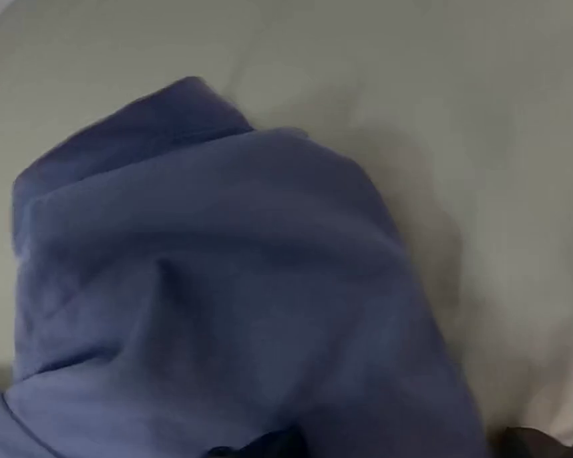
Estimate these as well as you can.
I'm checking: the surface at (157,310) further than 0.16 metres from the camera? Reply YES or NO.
NO
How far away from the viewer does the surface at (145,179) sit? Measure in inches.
5.8 inches
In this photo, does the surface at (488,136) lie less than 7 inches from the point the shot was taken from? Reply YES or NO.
YES
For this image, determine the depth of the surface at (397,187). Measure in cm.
10.5 centimetres
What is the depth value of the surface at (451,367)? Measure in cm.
8.5 centimetres
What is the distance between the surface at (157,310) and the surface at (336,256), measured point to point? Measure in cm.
6.6 centimetres
